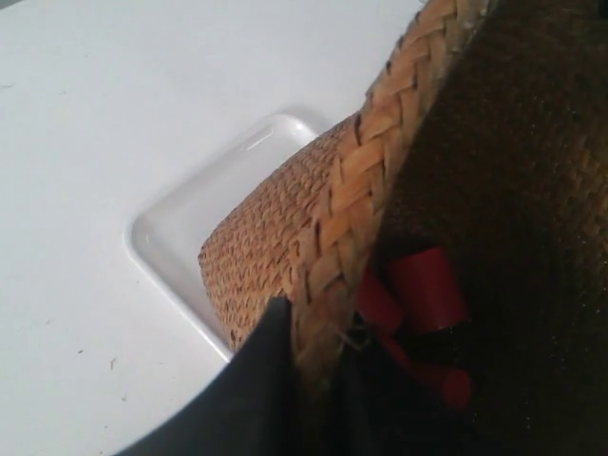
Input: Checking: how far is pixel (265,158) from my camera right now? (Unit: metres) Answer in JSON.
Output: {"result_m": 0.398}
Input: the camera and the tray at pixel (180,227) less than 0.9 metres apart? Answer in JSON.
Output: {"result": true}
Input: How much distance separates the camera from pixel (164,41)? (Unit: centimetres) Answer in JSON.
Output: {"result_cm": 43.3}
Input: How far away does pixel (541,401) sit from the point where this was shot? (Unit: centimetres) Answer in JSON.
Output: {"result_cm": 19.6}
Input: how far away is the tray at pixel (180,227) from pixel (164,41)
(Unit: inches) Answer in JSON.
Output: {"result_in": 7.3}
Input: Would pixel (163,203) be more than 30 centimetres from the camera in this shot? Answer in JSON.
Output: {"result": true}
